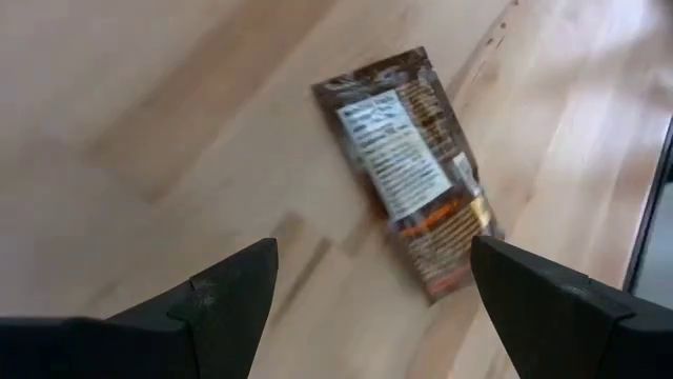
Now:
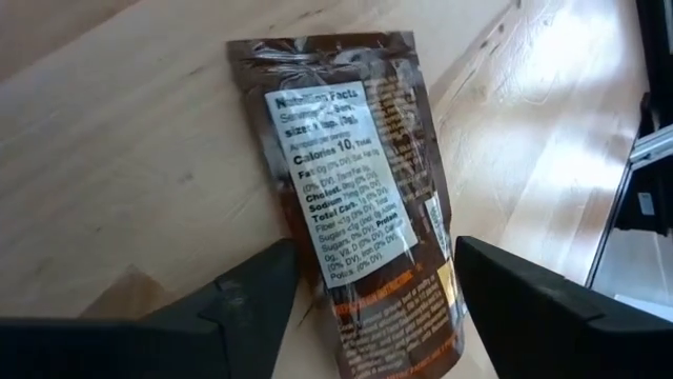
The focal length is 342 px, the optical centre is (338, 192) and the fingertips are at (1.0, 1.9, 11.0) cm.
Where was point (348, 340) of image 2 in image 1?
[413, 250]
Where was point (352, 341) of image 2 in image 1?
[416, 250]
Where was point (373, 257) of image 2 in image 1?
[421, 197]
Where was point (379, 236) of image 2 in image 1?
[423, 184]
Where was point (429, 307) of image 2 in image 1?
[467, 228]
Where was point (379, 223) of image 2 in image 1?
[421, 176]
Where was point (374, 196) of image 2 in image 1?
[416, 159]
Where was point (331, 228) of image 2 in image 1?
[391, 182]
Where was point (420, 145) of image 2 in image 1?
[443, 122]
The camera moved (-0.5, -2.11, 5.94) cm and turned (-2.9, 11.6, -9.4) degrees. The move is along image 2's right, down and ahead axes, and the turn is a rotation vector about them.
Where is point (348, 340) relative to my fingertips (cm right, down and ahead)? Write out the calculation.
Match in image 1: (413, 250)
Lens distortion: small
Corrected for the turn = (413, 250) rotated by (2.9, -11.6, 9.4) degrees = (334, 237)
Parallax in y = 237 − 340 = -103 px
Pixels from centre = 237 − 192 = 45 px
Depth = (focal length × move down − pixels from centre × move ahead) / parallax = (342 × (-2.11) − 45 × 5.94) / (-103) = (-721.62 − 267.3) / (-103) = -988.92 / (-103) = 9.6 cm
Right of the camera = (x − centre x) × depth / focal length = (348 − 338) × 9.6 / 342 = 0.3 cm
Down from the camera = (y − centre y) × depth / focal length = (340 − 192) × 9.6 / 342 = 4.2 cm
Offset = (right, down, depth) − fingertips = (0.3, 4.2, 9.6) − (1.0, 1.9, 11.0) = (-0.7, 2.3, -1.4) cm
Is that point where the fingertips would close? maybe
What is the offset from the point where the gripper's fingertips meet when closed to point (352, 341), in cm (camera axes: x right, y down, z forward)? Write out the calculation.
Match in image 1: (416, 250)
Lens distortion: small
Corrected for the turn = (416, 250) rotated by (2.9, -11.6, 9.4) degrees = (337, 237)
Parallax in y = 237 − 341 = -104 px
Pixels from centre = 237 − 192 = 45 px
Depth = (focal length × move down − pixels from centre × move ahead) / parallax = (342 × (-2.11) − 45 × 5.94) / (-104) = (-721.62 − 267.3) / (-104) = -988.92 / (-104) = 9.5 cm
Right of the camera = (x − centre x) × depth / focal length = (352 − 338) × 9.5 / 342 = 0.4 cm
Down from the camera = (y − centre y) × depth / focal length = (341 − 192) × 9.5 / 342 = 4.1 cm
Offset = (right, down, depth) − fingertips = (0.4, 4.1, 9.5) − (1.0, 1.9, 11.0) = (-0.6, 2.2, -1.5) cm
Is that point where the fingertips would close? maybe
